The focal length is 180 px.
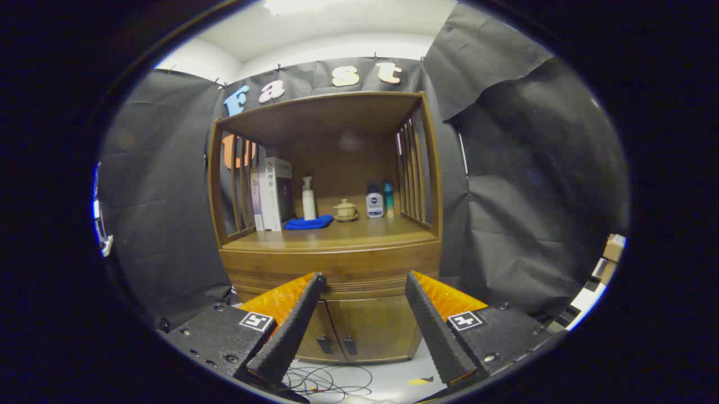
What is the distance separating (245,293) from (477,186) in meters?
1.116

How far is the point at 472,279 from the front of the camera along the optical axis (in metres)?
0.813

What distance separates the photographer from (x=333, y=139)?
2.193ft

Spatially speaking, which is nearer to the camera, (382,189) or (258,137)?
(258,137)

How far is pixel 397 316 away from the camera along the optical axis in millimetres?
381

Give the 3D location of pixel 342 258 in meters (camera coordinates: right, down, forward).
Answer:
(-0.044, 0.113, 0.357)

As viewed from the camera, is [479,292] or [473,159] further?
[473,159]

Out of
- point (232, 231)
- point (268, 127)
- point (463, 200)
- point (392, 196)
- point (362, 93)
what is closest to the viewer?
point (362, 93)

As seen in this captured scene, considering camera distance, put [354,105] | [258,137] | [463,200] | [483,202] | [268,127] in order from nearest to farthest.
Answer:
[354,105] → [268,127] → [258,137] → [483,202] → [463,200]

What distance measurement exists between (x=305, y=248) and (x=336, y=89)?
3.910 ft

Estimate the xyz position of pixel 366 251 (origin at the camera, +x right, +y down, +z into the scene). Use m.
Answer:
(0.005, 0.095, 0.357)

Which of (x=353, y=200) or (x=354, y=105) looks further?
(x=353, y=200)

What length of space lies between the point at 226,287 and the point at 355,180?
1.325 meters

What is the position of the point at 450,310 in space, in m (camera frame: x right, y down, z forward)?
(0.051, 0.068, 0.083)

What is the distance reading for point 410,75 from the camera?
2.986ft

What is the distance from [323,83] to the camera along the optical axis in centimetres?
96.7

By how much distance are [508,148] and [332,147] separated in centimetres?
80.2

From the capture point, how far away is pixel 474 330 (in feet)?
0.176

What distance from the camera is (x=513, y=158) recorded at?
0.602 m

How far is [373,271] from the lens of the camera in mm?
362

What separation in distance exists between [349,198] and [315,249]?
0.365 metres

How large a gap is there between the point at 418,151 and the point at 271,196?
0.457 meters

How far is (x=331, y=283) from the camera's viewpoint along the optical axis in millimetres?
362
